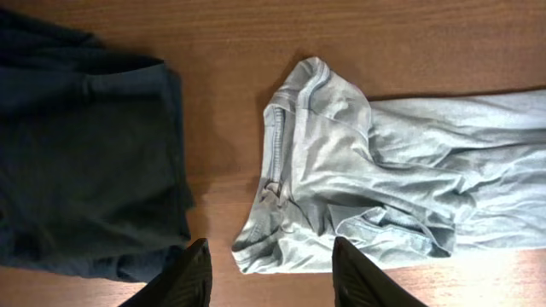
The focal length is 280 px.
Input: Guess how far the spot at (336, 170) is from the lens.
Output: I'd say 0.294 meters.
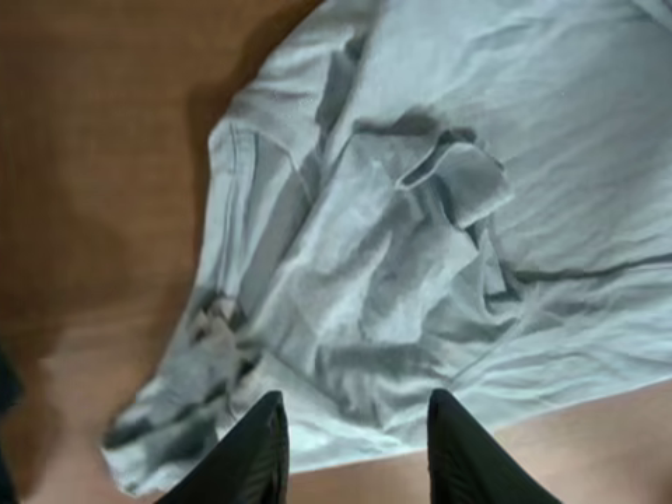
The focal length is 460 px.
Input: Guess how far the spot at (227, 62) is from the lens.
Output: I'd say 0.213 meters.
